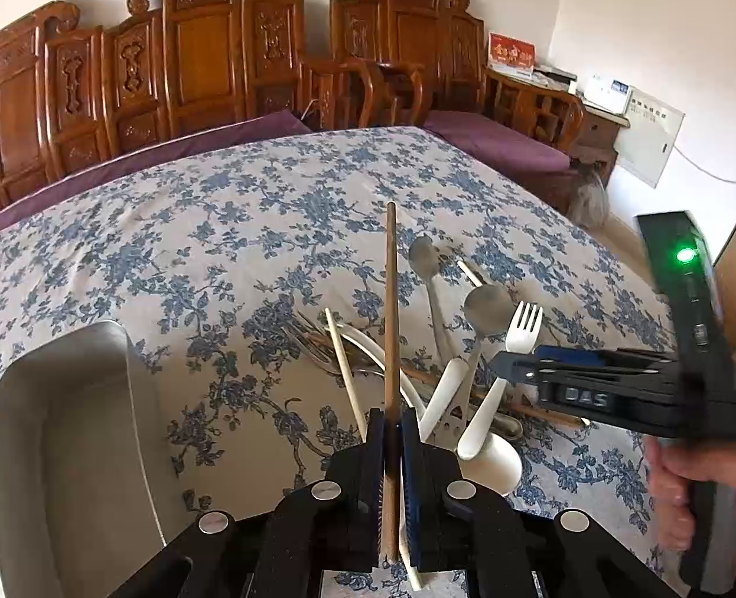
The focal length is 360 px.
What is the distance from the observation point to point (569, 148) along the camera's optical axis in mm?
1107

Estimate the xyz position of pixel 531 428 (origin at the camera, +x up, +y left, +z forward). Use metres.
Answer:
(-0.087, -0.112, 0.219)

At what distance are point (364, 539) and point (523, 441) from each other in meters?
0.185

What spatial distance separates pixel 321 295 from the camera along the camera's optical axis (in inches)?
11.92

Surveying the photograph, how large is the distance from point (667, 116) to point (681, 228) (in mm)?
1723

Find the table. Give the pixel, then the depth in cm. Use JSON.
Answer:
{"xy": [217, 210], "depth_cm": 40.3}

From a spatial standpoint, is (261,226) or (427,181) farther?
(427,181)

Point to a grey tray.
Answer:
(68, 458)

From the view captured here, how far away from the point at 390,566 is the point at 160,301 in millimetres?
275

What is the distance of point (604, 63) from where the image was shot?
1.241 meters

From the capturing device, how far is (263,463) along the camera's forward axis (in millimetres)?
193

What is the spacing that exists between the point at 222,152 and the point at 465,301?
1.626ft

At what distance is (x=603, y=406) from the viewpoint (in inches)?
5.30

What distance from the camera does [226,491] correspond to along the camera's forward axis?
0.177 meters

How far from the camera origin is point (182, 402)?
21.8cm

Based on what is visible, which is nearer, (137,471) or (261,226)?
(137,471)

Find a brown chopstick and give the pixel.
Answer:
(391,293)

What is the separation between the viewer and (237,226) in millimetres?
378

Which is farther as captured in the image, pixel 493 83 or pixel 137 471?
pixel 493 83

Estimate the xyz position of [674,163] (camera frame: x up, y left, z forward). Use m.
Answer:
(0.657, -1.354, 1.114)
